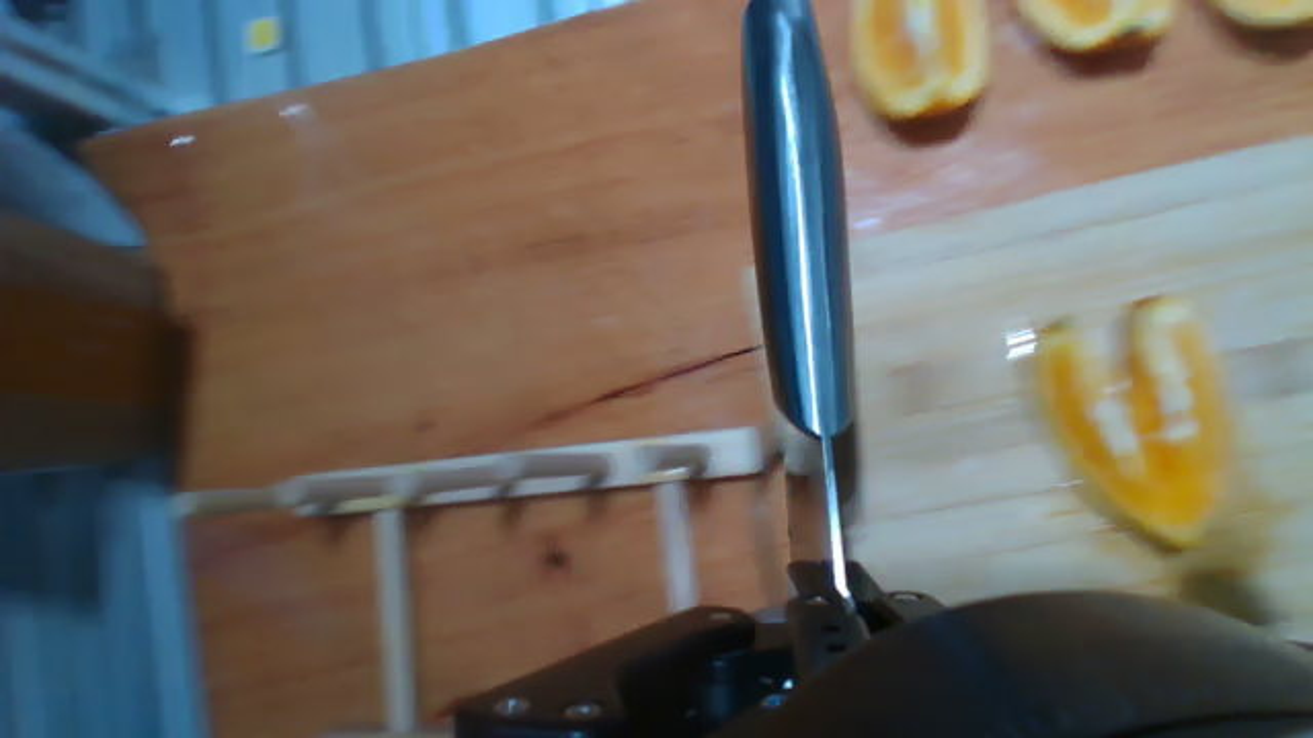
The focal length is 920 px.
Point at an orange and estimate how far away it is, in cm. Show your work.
Position in the image: (918, 37)
Edge pixels: (854, 59), (987, 59)
Apparent size = 987 - 854 = 133 px
True size ≈ 5.4 cm
Depth = focal length × true size / apparent size = 920 × 5.4 / 133 = 37.4 cm
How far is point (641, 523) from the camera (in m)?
0.41
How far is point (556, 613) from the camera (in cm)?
41.4
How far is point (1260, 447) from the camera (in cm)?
32.8
